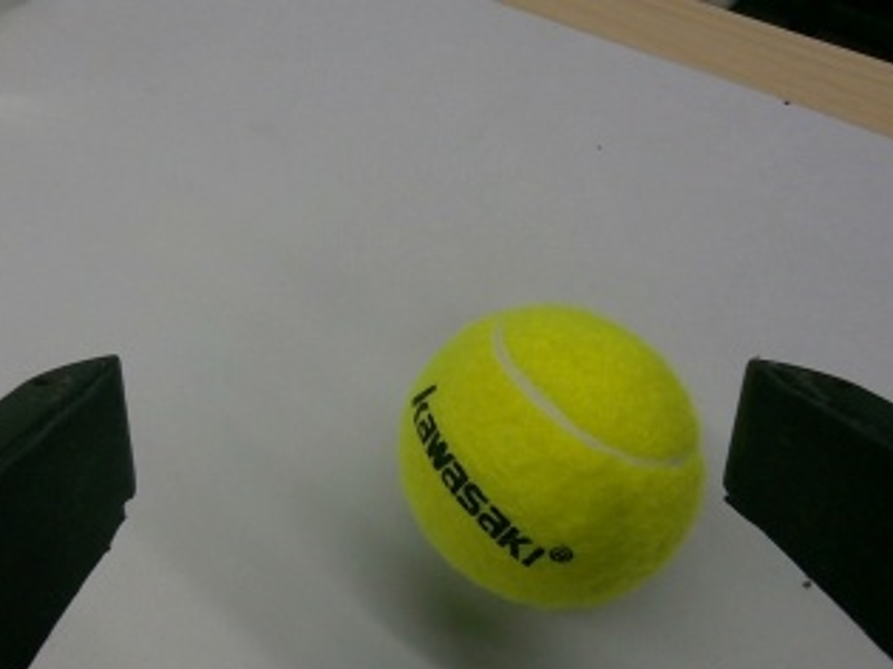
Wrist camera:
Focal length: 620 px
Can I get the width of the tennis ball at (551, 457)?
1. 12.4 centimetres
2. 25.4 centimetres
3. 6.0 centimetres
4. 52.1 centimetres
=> 3
